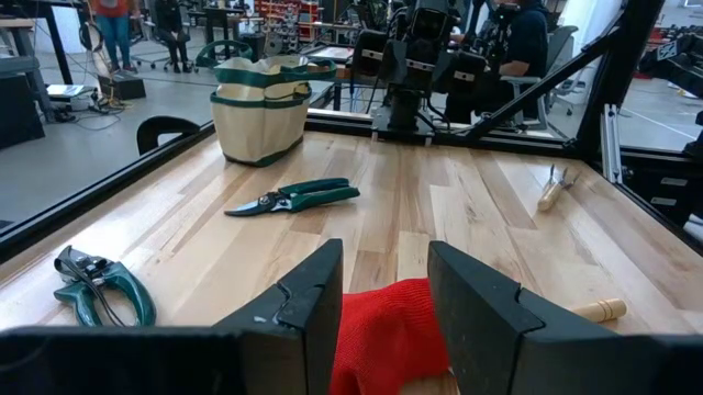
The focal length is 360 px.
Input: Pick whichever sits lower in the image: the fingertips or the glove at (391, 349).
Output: The glove at (391, 349)
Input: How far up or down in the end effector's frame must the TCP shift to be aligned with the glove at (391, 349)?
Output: Down 10.3 cm
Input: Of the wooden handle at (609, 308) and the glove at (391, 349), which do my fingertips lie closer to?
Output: The glove
